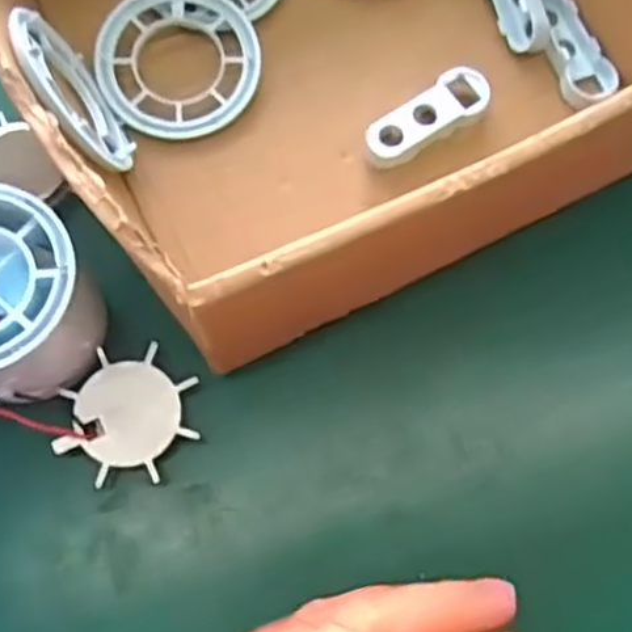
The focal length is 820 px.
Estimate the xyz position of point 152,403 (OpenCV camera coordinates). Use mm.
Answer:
(-51, 27, 261)

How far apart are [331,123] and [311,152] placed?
14 mm

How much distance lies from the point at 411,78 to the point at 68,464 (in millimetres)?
180

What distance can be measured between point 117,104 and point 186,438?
0.398ft

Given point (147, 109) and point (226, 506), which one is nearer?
point (226, 506)

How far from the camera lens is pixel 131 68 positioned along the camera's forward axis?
0.296 m

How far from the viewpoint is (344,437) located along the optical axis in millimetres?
268

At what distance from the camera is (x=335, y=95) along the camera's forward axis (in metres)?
0.301

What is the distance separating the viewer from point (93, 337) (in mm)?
271

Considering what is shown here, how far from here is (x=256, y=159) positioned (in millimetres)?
295

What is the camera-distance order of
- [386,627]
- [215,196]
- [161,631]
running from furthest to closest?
[215,196] > [161,631] > [386,627]

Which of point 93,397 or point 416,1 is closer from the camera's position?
point 93,397

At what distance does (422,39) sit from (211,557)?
200 mm

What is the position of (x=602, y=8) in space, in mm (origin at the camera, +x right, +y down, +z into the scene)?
(105, -113, 296)

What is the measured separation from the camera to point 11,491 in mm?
256

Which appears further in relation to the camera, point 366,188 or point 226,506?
point 366,188

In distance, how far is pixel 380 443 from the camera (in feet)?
0.880

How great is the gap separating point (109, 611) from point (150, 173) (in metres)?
0.145

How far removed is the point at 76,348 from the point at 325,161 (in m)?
0.107

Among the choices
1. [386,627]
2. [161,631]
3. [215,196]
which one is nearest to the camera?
[386,627]

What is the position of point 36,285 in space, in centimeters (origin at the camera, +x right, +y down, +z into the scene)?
(-7.8, -0.9, 23.4)

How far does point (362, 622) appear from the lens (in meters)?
0.199

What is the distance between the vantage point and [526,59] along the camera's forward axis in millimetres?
307
